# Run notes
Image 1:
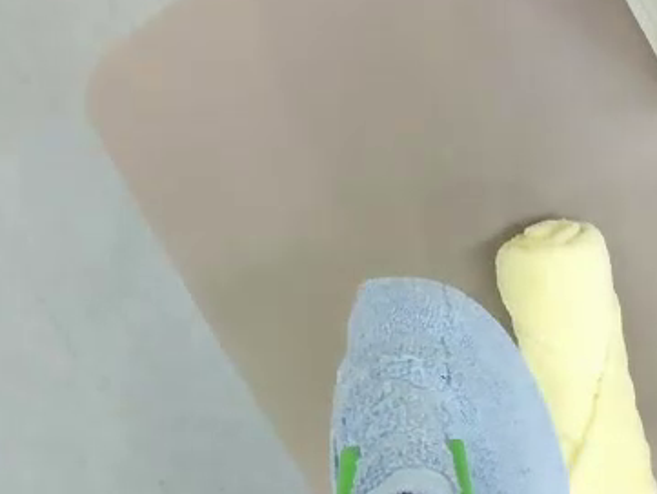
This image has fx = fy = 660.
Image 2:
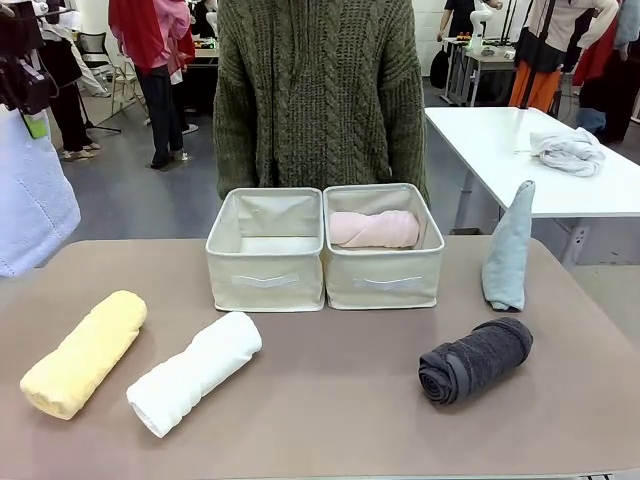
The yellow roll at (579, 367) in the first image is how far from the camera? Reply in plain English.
About 42.8 cm from the camera.
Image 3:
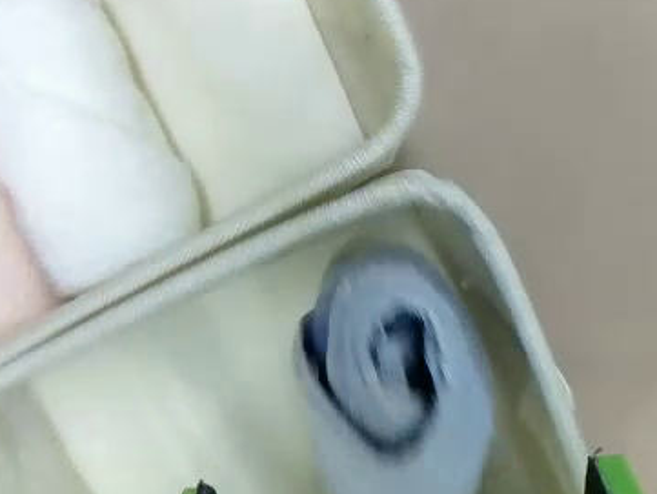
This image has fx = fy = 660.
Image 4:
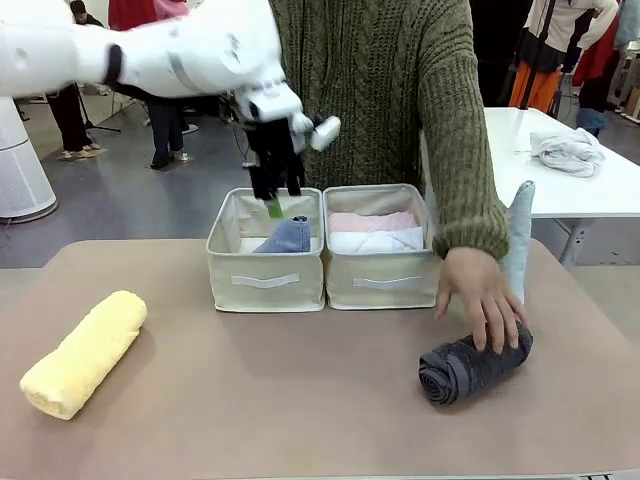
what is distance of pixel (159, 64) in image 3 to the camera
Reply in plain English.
33.9 cm.
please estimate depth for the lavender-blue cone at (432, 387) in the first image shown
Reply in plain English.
Looks like 16.7 cm.
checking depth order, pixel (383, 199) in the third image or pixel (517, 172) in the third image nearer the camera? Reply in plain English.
Closer: pixel (383, 199) in the third image
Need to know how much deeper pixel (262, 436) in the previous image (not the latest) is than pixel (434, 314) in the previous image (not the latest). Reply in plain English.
15.5 cm.
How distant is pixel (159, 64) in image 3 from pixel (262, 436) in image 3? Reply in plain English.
Roughly 21.4 cm.
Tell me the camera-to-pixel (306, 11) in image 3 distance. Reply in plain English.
The camera is 33.1 cm from pixel (306, 11) in image 3.
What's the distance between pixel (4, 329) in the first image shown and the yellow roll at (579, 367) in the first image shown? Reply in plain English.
Roughly 165.7 cm in a straight line.
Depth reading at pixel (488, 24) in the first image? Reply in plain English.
About 46.7 cm.
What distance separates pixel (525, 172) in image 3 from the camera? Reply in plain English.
I'd estimate 34.0 cm.
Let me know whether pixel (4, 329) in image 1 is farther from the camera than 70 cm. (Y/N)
Y
